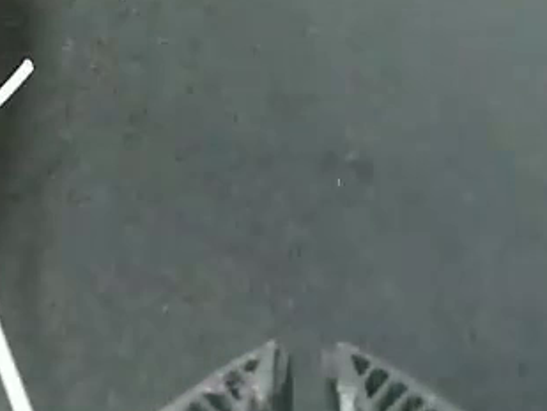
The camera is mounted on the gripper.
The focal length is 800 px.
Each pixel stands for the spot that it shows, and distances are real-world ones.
1. Distance between point column 330, row 245 and point column 370, row 294 please
Roughly is fine. Don't use digits.
Two centimetres
2. Are the camera and point column 496, row 264 less than 10 centimetres apart? Yes or no?
No
3. How far away does point column 521, row 321 sit from the point where this was shot? Roughly is fine. Don't use digits.
Twenty-five centimetres
4. At what distance from the camera does point column 27, row 206 appear? Roughly is fine. Don't use digits.
Twenty-five centimetres
5. How far does point column 330, row 245 lie from the point of view of this shot? Roughly is fine. Don't use digits.
Twenty-six centimetres
6. Tell me the distance from the viewpoint to point column 144, row 321. Roughly is fine. Don't use digits.
Twenty-three centimetres
7. how far apart point column 496, row 264 and point column 27, row 206
Roughly is fine. Don't use digits.
Fifteen centimetres
8. Point column 370, row 294 — depth? Roughly is fine. Don't use digits.
Twenty-five centimetres
